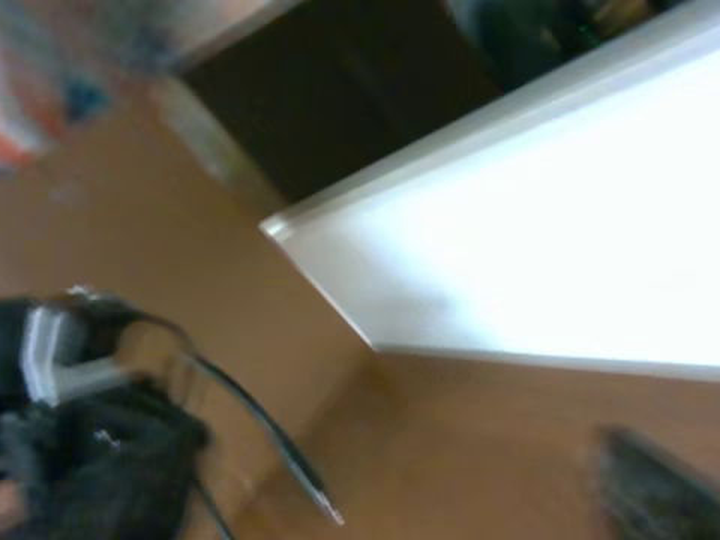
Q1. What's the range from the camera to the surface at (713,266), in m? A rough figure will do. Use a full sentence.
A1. Seen from the camera, the surface at (713,266) lies at a depth of 0.45 meters.

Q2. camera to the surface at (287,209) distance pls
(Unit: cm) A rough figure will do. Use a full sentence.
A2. The surface at (287,209) sits 108 centimeters from the camera.

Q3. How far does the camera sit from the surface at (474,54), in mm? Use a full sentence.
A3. The surface at (474,54) is at a depth of 1499 millimeters.

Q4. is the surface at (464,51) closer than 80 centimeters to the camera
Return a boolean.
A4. false

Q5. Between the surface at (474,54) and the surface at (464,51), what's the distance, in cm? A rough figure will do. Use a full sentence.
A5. The surface at (464,51) lies at a distance from the surface at (474,54) of about 4 centimeters.

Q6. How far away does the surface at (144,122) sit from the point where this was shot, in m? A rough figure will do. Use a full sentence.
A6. The estimated depth of the surface at (144,122) from the camera is 1.04 meters.

